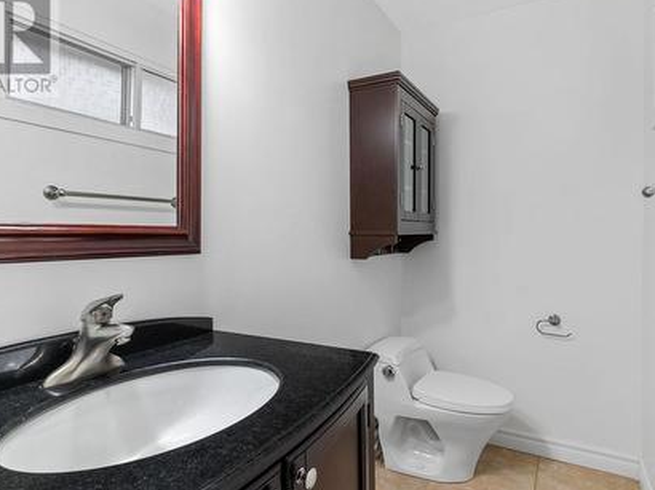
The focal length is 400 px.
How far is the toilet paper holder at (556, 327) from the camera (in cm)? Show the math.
Edge pixels: (534, 328), (573, 333)
Physical size ≈ 19.4 cm
Size in pixels = √((573 − 534)² + (333 − 328)²) = 39 px
Depth = focal length × physical size ÷ size in pixels = 400 × 19.4 ÷ 39 = 199.0 cm
